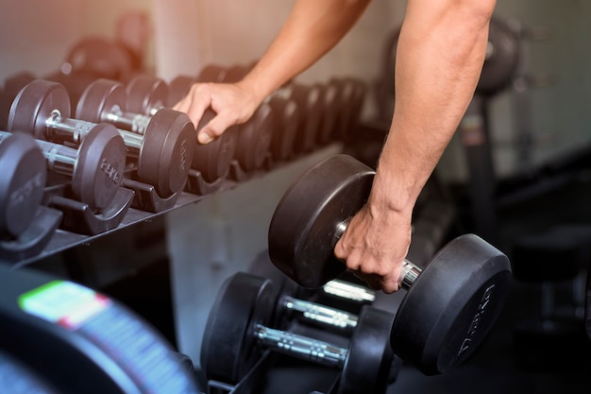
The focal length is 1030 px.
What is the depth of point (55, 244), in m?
1.077
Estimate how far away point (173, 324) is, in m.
1.701
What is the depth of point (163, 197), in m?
1.249
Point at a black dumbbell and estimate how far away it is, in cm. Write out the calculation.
Position in the image: (430, 290)
Opposite edges: (283, 196), (489, 330)
Size in pixels = √((489 − 283)² + (330 − 196)²) = 246 px
True size ≈ 28.6 cm
Depth = focal length × true size ÷ size in pixels = 1030 × 28.6 ÷ 246 = 119.7 cm
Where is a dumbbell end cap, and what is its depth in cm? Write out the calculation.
Position in the image: (451, 305)
Opposite edges: (412, 364), (492, 247)
Size in pixels = √((492 − 412)² + (364 − 247)²) = 142 px
True size ≈ 16.2 cm
Depth = focal length × true size ÷ size in pixels = 1030 × 16.2 ÷ 142 = 117.5 cm
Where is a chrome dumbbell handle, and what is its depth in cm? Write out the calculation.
Position in the image: (300, 347)
Opposite edges: (255, 333), (345, 359)
Size in pixels = √((345 − 255)² + (359 − 333)²) = 94 px
True size ≈ 12.8 cm
Depth = focal length × true size ÷ size in pixels = 1030 × 12.8 ÷ 94 = 140.3 cm
